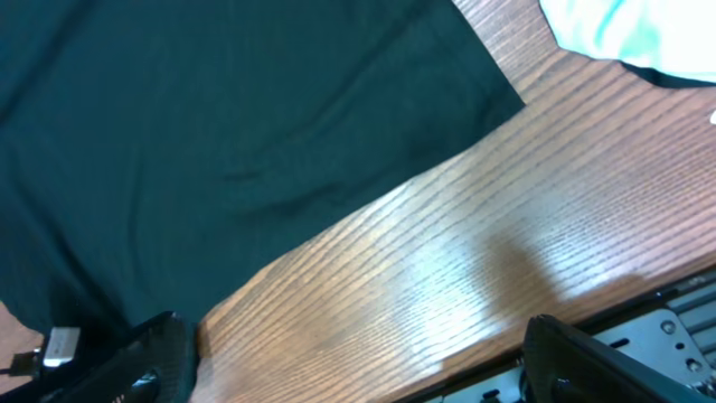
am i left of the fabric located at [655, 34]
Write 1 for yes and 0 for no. 1
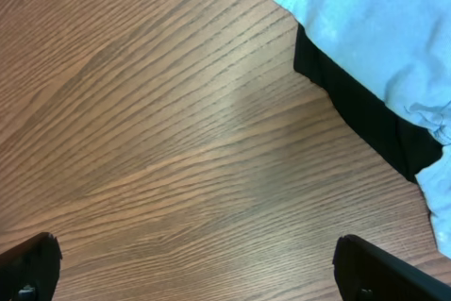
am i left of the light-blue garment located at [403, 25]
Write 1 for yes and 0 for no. 1
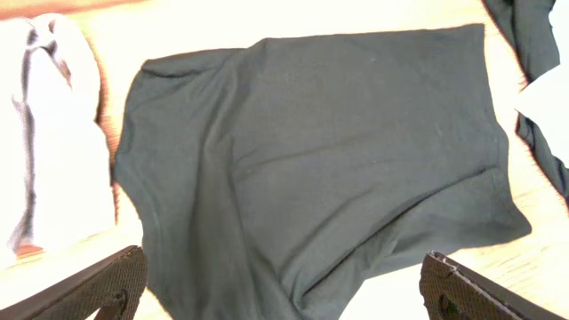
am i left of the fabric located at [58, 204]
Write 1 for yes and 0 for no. 0
